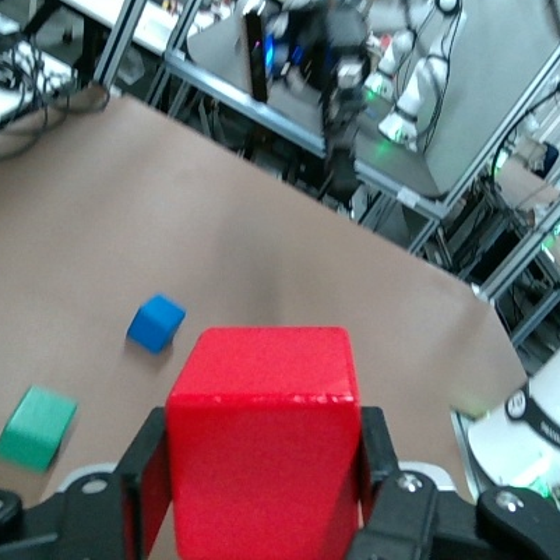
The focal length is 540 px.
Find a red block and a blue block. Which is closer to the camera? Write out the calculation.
Red block: pixel (264, 400), depth ≈ 14.4 cm
Blue block: pixel (159, 316), depth ≈ 72.1 cm
Comparison: 14.4 < 72.1
Closer: red block
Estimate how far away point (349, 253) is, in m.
1.329
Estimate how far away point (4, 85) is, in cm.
110.5
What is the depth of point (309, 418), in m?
0.143
